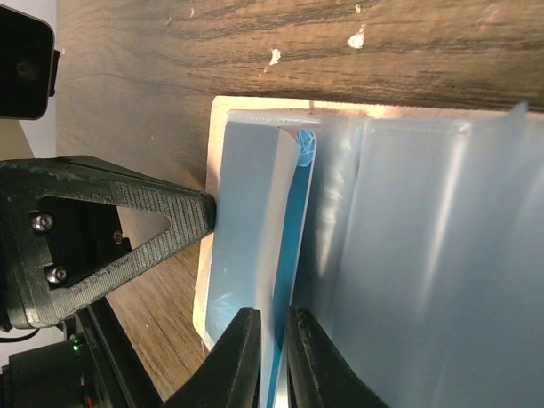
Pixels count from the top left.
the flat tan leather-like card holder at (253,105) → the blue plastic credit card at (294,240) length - 6 centimetres
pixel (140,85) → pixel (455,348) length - 21 centimetres
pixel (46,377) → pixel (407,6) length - 36 centimetres
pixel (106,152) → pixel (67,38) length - 20 centimetres
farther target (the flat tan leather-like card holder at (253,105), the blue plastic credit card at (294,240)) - The flat tan leather-like card holder
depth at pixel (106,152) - 28 centimetres
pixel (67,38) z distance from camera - 38 centimetres
